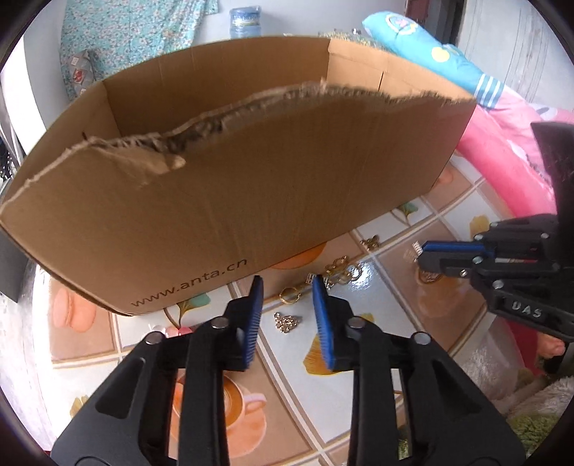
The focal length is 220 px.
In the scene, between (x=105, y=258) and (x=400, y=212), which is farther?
(x=400, y=212)

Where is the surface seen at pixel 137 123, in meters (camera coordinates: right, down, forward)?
(-0.184, -0.128, 0.200)

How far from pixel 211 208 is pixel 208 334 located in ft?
0.160

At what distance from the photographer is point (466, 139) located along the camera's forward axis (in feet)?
0.868

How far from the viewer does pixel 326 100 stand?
0.217ft

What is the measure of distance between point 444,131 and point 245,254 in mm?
166

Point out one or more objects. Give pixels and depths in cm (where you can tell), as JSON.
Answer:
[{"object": "torn cardboard box", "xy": [222, 186], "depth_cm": 7.7}, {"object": "tiled-pattern table", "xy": [394, 308], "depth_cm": 13.7}, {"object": "butterfly charm", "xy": [371, 243], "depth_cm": 16.8}, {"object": "gold ring", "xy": [289, 296]}, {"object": "fluffy rug", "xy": [537, 401]}]

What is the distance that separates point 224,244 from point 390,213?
15.1 centimetres

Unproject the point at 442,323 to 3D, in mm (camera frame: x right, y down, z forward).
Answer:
(119, 73, 127)

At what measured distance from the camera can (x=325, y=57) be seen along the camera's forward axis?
0.809ft

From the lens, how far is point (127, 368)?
0.163 feet

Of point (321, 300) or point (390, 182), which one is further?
point (390, 182)

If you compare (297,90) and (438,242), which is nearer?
(297,90)

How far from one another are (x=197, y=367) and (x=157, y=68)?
279 millimetres

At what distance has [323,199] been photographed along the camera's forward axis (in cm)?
11.8

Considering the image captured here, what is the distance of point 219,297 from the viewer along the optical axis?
0.451 ft

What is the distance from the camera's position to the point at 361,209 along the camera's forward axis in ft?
0.497

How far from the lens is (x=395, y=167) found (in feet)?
0.421
